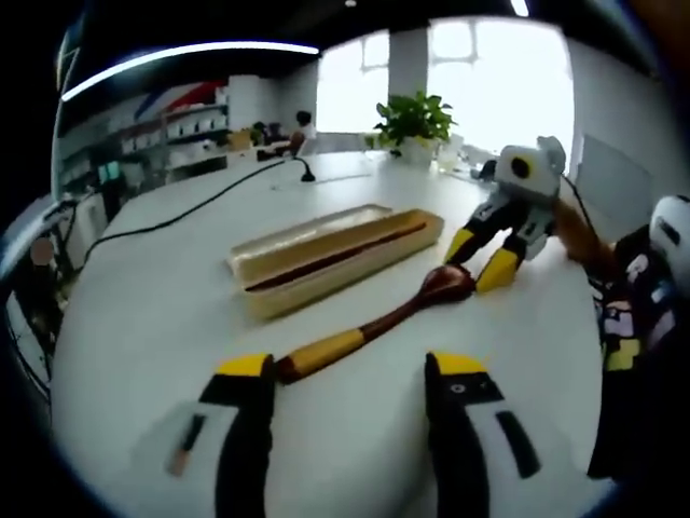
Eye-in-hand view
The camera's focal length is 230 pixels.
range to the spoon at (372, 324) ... 6 inches.
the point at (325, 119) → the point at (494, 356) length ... 175 inches.
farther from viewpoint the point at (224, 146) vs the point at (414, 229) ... The point at (224, 146).
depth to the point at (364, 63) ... 102 inches.
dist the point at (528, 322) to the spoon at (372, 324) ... 5 inches.
